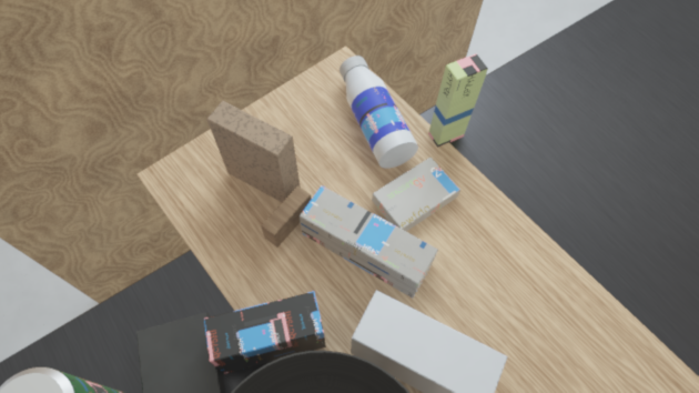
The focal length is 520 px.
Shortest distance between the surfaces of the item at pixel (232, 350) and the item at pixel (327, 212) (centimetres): 5.4 cm
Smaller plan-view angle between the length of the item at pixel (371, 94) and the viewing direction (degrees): 23 degrees
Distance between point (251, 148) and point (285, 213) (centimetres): 7.0 cm
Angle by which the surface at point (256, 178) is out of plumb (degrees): 0 degrees
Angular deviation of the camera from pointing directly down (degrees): 27 degrees
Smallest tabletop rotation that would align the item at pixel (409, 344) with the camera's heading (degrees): 64 degrees
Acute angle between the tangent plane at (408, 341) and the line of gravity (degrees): 90 degrees
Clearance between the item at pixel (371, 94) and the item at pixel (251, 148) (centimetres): 7.9 cm
